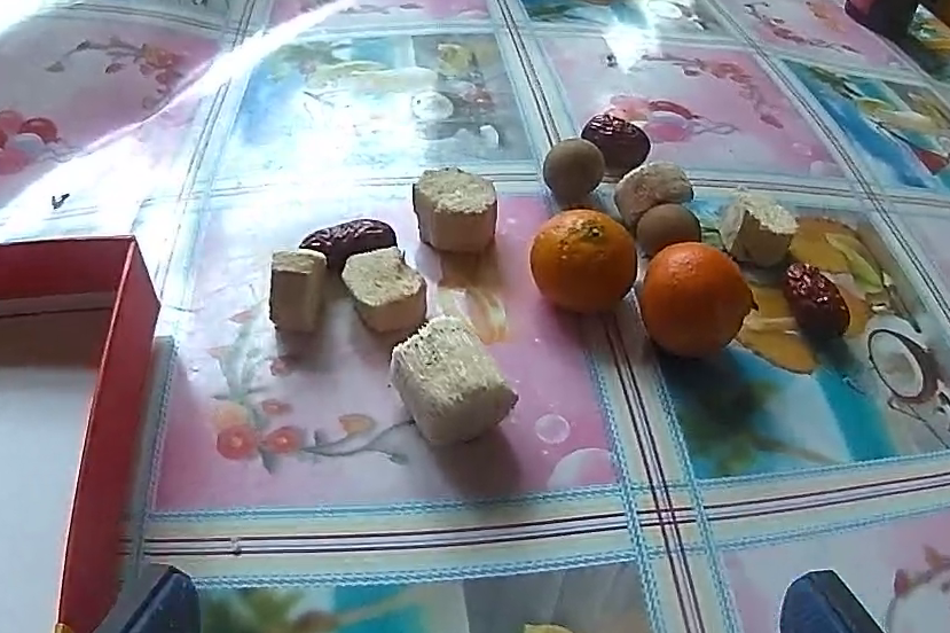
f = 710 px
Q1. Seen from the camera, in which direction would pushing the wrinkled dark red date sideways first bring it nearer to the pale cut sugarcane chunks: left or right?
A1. left

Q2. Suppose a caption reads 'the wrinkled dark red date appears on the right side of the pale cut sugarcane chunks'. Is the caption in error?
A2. no

